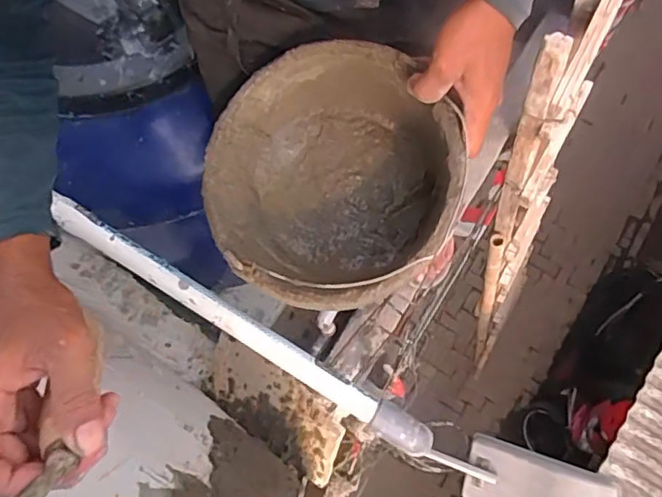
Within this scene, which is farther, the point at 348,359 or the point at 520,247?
the point at 520,247

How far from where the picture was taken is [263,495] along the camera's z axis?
2.744 ft

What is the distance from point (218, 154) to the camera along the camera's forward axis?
570 millimetres

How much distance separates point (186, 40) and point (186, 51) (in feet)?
0.048

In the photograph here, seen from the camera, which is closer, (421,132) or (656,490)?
(421,132)

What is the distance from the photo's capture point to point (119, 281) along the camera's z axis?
1.329 metres

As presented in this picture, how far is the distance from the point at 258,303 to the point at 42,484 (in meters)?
1.135

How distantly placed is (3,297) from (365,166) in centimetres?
37.0

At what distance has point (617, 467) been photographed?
78.73 inches

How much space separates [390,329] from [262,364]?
31.6cm

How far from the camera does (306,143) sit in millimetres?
622

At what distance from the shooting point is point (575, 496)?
1.197 metres

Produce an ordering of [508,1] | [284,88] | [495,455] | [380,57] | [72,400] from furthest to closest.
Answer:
[495,455] → [284,88] → [380,57] → [508,1] → [72,400]

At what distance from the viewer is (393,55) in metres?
0.516

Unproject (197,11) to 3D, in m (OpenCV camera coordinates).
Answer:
(-0.146, -0.258, 0.603)

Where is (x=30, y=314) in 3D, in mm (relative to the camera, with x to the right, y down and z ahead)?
(-178, 38, 344)

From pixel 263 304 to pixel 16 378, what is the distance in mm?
1139

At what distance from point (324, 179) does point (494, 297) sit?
2.010 meters

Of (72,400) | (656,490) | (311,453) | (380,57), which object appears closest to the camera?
(72,400)

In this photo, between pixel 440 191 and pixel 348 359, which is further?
pixel 348 359

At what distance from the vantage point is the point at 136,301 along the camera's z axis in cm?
133.1

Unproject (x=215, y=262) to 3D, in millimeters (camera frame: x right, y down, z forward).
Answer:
(-291, 32, 1453)

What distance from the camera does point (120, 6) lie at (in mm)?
651
